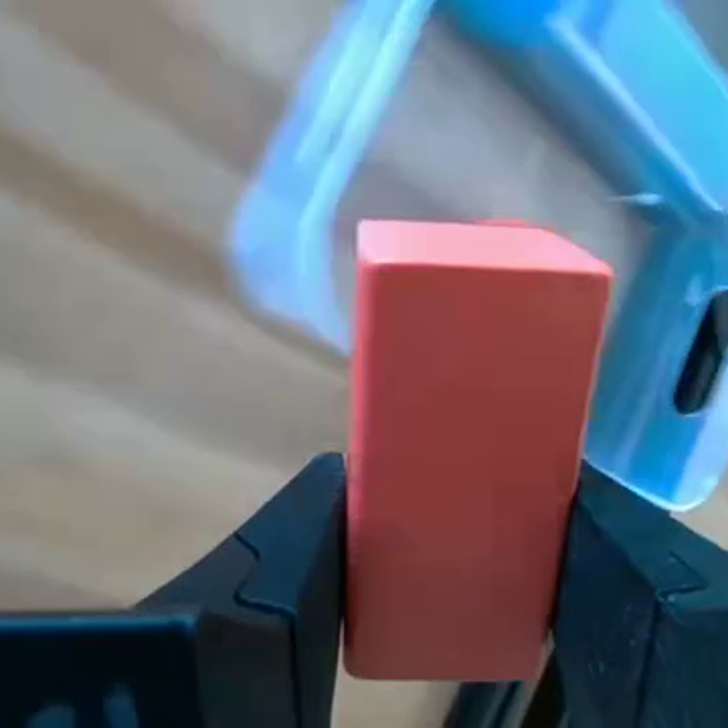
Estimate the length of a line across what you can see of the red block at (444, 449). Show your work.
Actual span: about 2.8 cm
Edge pixels: (349, 445), (579, 456)
Span in pixels = sqrt((579 - 349)^2 + (456 - 445)^2) = 230 px
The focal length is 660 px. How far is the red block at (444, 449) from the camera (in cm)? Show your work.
Depth = focal length * actual span / span in pixels = 660 * 2.8 / 230 = 8.0 cm
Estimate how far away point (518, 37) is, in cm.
25.3
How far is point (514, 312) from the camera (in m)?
0.075
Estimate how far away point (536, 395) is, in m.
0.078
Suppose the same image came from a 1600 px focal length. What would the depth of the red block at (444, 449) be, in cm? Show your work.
Depth = focal length * actual span / span in pixels = 1600 * 2.8 / 230 = 19.5 cm
